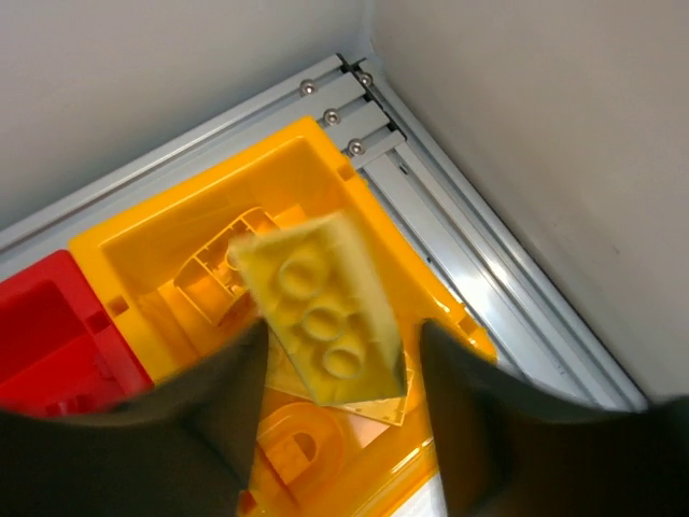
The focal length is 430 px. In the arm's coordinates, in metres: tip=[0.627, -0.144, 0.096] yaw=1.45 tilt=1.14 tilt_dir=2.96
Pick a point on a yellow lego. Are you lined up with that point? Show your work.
Yellow lego: pixel (309, 275)
Spot straight below the gripper: (342, 325)
Gap right in the picture ≈ -0.012 m
Gap up in the picture ≈ 0.011 m
Picture right, in the arm's axes = (cos(yaw), sin(yaw)) = (cos(1.45), sin(1.45)) = (0.121, 0.993)
Picture up, in the arm's axes = (-sin(yaw), cos(yaw)) = (-0.993, 0.121)
Move = gap right × picture right + gap up × picture up = -0.012 × (0.121, 0.993) + 0.011 × (-0.993, 0.121) = (-0.012, -0.011) m
Target = tip + move = (0.627, -0.144) + (-0.012, -0.011) = (0.615, -0.155) m
Length of the move = √((-0.012)² + (-0.011)²) = 0.016 m
Lined up (within 0.02 m)? 0.016 < 0.02, so yes
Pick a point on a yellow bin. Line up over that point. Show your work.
Yellow bin: pixel (154, 264)
Spot straight below the gripper: (342, 325)
Gap right in the picture ≈ -0.089 m
Gap up in the picture ≈ 0.042 m
Picture right, in the arm's axes = (cos(yaw), sin(yaw)) = (cos(1.45), sin(1.45)) = (0.121, 0.993)
Picture up, in the arm's axes = (-sin(yaw), cos(yaw)) = (-0.993, 0.121)
Move = gap right × picture right + gap up × picture up = -0.089 × (0.121, 0.993) + 0.042 × (-0.993, 0.121) = (-0.052, -0.083) m
Target = tip + move = (0.627, -0.144) + (-0.052, -0.083) = (0.575, -0.227) m
Length of the move = √((-0.052)² + (-0.083)²) = 0.098 m
Lined up before the move (within 0.02 m)? 0.098 ≥ 0.02, so no
